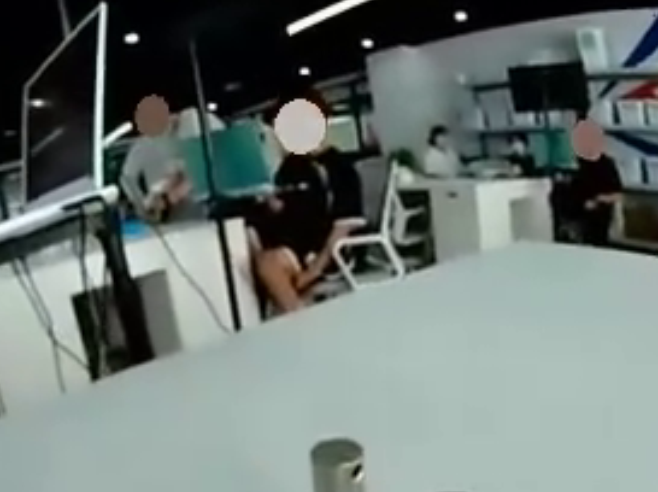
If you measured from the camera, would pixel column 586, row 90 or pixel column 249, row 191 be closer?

pixel column 249, row 191

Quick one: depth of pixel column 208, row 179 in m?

1.75 meters

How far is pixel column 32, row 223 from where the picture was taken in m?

0.49 meters

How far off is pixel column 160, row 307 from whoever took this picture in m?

2.06 meters

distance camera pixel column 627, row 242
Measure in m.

4.40 meters

